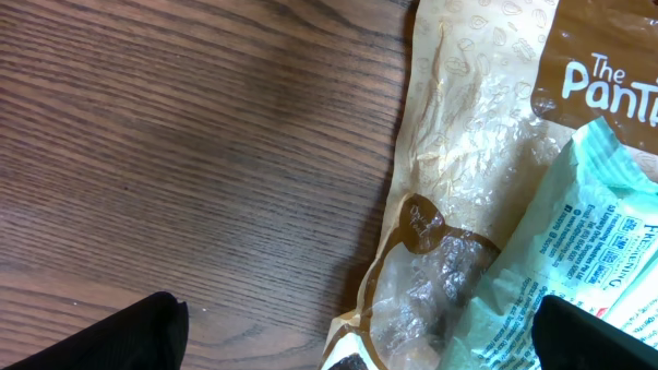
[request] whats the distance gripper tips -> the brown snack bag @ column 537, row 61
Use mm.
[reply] 99
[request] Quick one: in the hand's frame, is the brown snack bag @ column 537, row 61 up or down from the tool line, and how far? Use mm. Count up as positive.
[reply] 59
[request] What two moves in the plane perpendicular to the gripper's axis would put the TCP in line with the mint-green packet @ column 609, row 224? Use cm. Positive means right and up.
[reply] 6.8, 2.4
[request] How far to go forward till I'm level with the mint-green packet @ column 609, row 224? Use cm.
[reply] 0.7
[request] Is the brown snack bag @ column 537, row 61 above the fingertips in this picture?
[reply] yes
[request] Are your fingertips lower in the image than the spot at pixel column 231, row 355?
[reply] no
